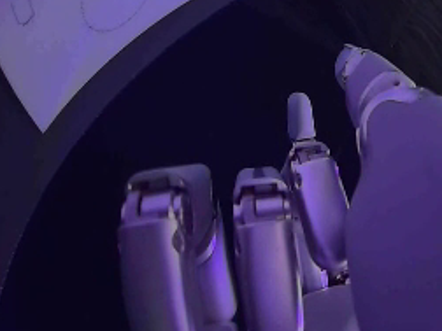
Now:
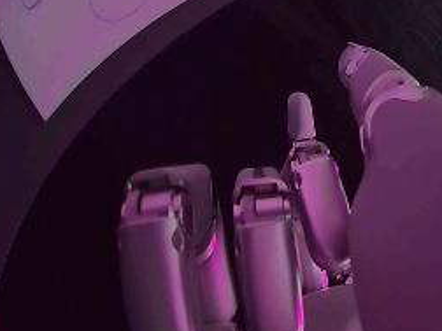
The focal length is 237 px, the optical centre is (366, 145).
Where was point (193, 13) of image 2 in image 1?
[188, 17]
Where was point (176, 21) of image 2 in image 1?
[171, 27]
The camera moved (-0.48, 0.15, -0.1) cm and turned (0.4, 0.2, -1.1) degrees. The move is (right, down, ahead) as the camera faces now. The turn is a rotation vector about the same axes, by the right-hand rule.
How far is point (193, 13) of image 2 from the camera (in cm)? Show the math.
Match in image 1: (188, 17)
Lens distortion: too large to triangulate
Estimated depth ≈ 22.5 cm
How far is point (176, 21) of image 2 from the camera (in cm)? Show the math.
Match in image 1: (171, 27)
Lens distortion: too large to triangulate
Estimated depth ≈ 20.3 cm
